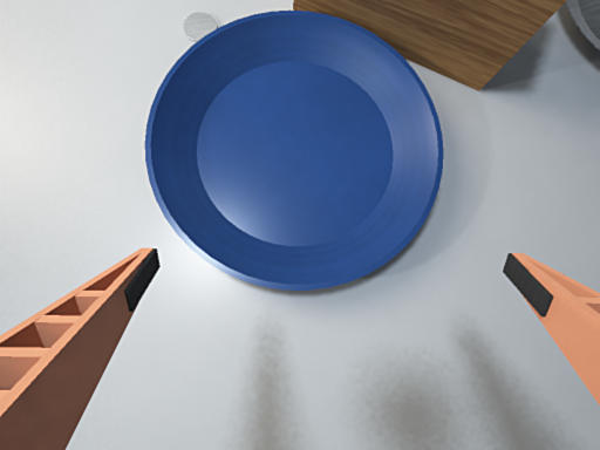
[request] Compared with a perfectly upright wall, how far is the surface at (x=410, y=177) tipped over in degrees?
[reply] 59
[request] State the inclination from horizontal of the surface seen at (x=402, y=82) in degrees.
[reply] 33
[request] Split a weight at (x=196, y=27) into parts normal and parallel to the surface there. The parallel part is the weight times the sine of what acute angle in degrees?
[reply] 0
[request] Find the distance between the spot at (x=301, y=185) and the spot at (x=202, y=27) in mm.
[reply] 138
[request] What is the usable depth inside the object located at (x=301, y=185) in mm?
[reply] 16
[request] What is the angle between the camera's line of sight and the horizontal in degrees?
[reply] 78
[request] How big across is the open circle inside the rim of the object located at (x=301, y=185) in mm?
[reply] 185
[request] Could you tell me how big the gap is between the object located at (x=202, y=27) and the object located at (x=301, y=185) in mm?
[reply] 18
